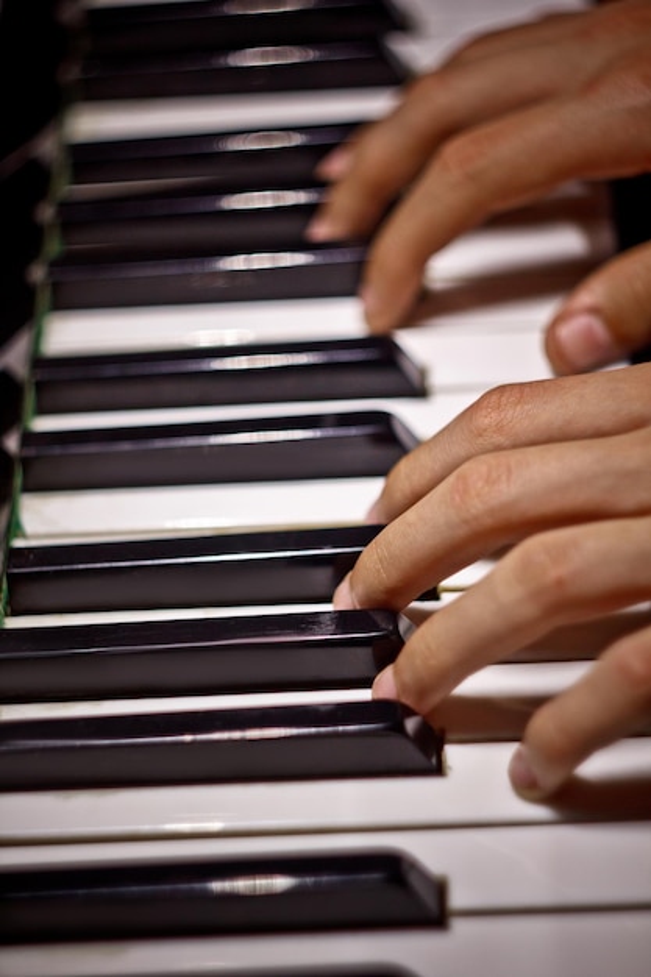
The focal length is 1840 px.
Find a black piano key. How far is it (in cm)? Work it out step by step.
Location: (214, 451)
Endpoints: (21, 464), (414, 439)
Apparent span = sqrt((414 - 21)^2 + (464 - 439)^2) = 394 px
Real span: about 9.2 cm
Distance from the camera = focal length * real span / apparent span = 1840 * 9.2 / 394 = 43.0 cm
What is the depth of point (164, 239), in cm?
47.8
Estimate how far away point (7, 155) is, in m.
0.488
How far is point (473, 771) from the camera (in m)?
0.379
